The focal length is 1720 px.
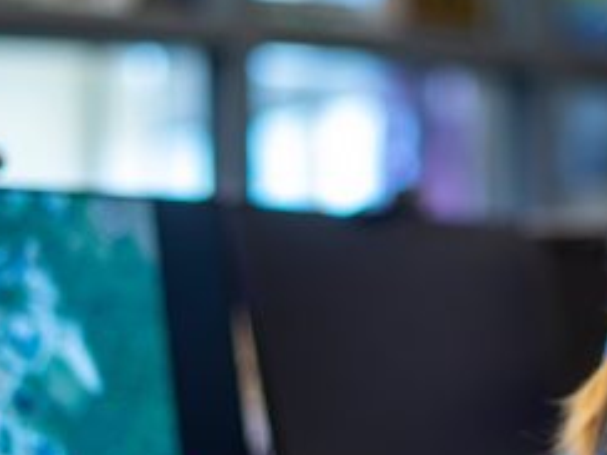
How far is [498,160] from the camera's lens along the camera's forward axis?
158 inches

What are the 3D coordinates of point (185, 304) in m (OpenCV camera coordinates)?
(-0.12, 0.08, 1.72)

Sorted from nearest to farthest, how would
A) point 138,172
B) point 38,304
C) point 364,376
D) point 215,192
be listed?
1. point 38,304
2. point 364,376
3. point 215,192
4. point 138,172

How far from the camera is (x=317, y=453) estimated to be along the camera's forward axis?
6.06ft

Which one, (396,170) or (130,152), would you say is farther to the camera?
(130,152)

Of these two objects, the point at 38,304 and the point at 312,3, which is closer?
the point at 38,304

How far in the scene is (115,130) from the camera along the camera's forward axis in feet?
18.4

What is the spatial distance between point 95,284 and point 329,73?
121 inches

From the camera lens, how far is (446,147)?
4.36 metres

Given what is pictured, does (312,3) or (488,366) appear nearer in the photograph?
(488,366)

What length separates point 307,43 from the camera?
3561 mm

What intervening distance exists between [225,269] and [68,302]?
0.68 ft

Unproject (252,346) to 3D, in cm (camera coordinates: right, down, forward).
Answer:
(-5, 13, 184)

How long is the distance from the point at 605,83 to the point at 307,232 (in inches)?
92.4

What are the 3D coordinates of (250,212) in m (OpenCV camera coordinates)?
(-0.06, -0.02, 1.86)

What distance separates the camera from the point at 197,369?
1717mm

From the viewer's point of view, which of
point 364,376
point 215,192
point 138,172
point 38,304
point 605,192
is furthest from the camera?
point 138,172

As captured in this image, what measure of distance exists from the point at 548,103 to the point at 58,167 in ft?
6.69

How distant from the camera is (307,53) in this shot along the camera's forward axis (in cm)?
365

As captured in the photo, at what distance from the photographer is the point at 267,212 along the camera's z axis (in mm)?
1885

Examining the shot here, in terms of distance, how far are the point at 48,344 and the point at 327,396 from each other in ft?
1.24

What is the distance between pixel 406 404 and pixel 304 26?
1769mm

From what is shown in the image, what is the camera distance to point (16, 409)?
1568mm
